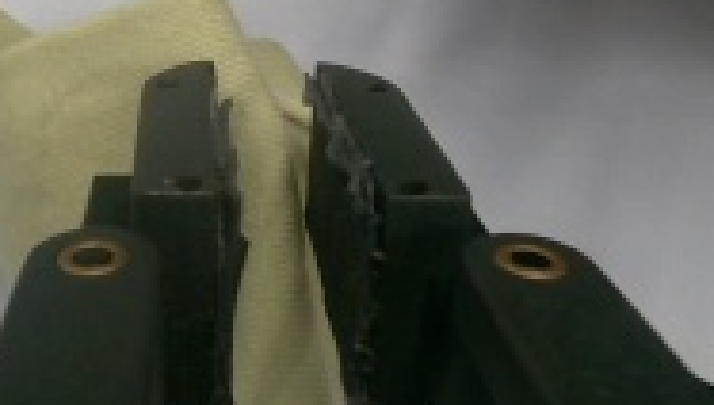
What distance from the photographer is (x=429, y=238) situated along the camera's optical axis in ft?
0.271

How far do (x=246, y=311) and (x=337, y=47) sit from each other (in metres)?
0.088

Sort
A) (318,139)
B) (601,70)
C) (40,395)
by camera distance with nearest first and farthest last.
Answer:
(40,395) < (318,139) < (601,70)

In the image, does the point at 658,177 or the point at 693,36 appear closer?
the point at 658,177

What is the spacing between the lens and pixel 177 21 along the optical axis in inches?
4.21

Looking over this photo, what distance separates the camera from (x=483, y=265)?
0.077 meters

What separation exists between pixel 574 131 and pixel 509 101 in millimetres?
16

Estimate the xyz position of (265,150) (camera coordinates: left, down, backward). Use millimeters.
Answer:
(12, -7, -106)

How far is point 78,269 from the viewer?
0.230 ft

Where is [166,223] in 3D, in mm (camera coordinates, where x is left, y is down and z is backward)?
(18, 2, -78)

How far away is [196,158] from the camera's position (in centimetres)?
8.4

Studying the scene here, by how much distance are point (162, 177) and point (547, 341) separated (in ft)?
0.124

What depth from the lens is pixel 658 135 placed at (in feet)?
0.659

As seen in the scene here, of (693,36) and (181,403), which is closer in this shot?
(181,403)

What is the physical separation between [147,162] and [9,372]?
30mm

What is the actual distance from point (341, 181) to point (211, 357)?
24 millimetres

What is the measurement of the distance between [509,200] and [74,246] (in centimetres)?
11.9

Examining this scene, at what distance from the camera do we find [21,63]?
0.104m

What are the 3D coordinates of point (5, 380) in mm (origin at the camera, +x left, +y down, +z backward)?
(25, 13, -57)

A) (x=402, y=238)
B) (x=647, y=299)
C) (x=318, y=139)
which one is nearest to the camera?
(x=402, y=238)

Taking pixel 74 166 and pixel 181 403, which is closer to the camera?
pixel 181 403

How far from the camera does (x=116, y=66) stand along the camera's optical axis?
0.106m

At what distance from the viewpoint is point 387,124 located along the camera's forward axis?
9.5 cm
